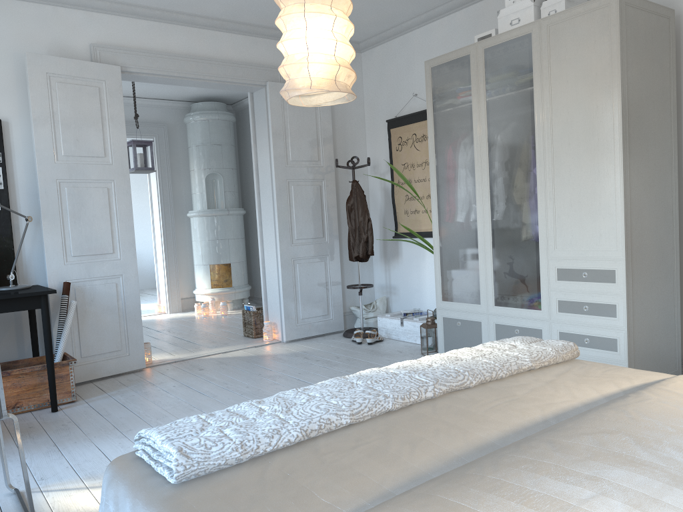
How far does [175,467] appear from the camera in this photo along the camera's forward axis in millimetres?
1207

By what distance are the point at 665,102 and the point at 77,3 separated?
4015 millimetres

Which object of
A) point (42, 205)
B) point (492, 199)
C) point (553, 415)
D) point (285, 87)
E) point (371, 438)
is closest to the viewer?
point (371, 438)

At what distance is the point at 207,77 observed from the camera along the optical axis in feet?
16.2

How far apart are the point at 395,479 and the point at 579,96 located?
282cm

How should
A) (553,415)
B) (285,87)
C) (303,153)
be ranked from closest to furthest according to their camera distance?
(553,415) < (285,87) < (303,153)

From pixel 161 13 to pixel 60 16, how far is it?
2.43 feet

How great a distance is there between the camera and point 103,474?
104 inches

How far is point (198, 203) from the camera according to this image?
7.75 meters

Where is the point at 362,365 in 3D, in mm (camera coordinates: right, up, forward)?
(157, -732, 4406)

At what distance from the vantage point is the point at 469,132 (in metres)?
6.72

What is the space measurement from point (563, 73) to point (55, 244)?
350cm

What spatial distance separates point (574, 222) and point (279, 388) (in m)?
2.10

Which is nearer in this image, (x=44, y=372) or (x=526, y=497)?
(x=526, y=497)

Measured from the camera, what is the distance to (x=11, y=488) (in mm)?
2492

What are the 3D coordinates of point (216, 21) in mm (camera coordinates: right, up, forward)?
(-1039, 2044, 4913)

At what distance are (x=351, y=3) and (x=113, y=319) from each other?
305cm

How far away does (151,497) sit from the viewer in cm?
120

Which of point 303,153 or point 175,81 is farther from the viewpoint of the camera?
point 303,153

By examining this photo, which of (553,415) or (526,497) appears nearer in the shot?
(526,497)

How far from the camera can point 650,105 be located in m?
3.30

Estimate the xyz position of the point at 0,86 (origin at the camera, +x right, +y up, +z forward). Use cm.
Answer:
(-236, 125, 409)

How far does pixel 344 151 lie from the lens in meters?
5.83
